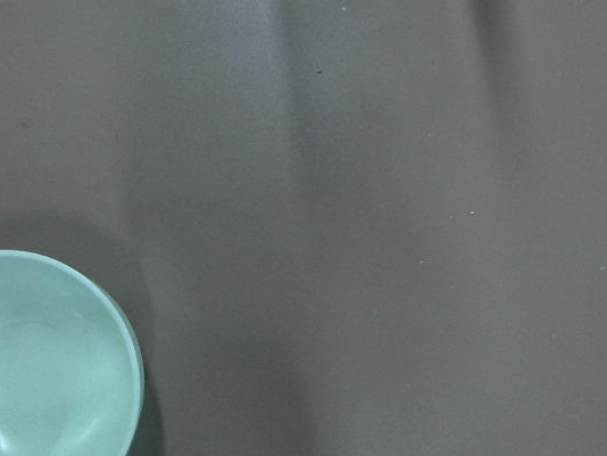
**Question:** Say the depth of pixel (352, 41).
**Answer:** 0.324 m

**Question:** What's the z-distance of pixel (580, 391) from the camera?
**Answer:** 0.300 m

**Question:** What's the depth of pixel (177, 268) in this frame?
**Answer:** 0.312 m

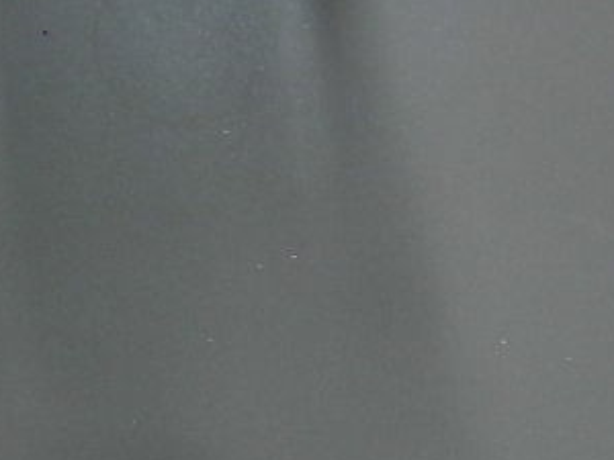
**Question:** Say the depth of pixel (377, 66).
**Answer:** 0.361 m

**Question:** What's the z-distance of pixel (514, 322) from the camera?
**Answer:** 0.345 m

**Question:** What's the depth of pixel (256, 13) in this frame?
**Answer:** 0.363 m

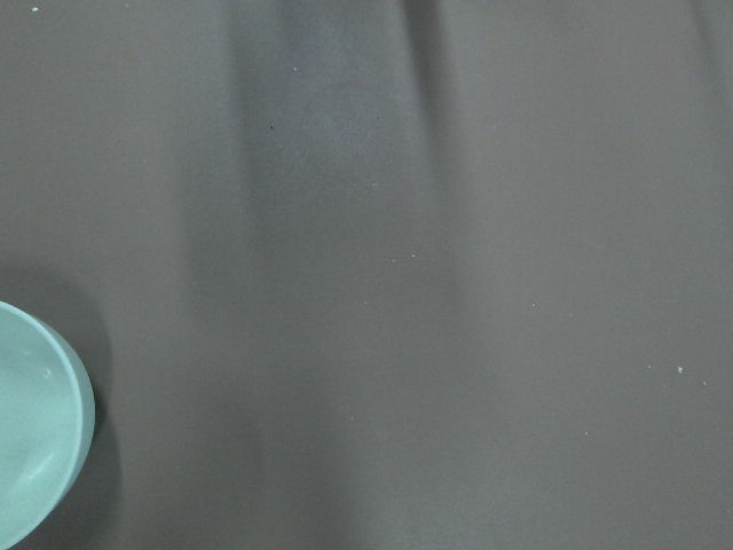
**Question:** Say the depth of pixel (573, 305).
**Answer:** 0.338 m

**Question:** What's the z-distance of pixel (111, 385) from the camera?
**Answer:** 0.326 m

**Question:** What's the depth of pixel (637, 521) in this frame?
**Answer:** 0.321 m

